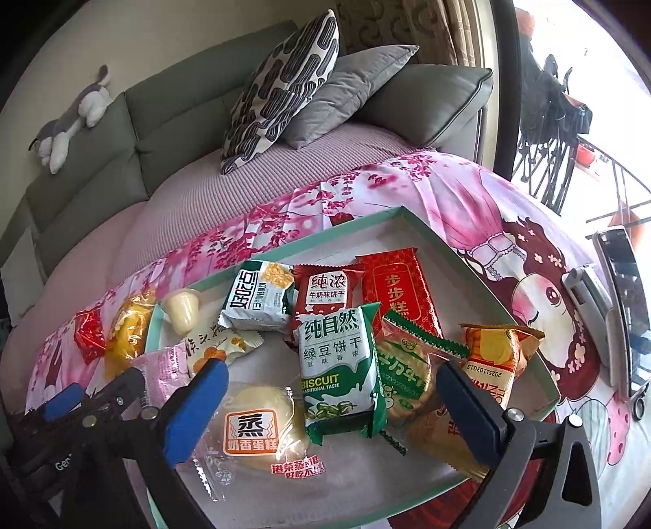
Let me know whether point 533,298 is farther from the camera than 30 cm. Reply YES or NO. NO
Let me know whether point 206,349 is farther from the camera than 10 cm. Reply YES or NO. YES
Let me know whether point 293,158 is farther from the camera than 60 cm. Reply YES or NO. NO
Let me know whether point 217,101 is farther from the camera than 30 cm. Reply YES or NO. YES
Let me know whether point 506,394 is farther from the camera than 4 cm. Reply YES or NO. YES
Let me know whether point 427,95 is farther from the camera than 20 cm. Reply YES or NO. YES
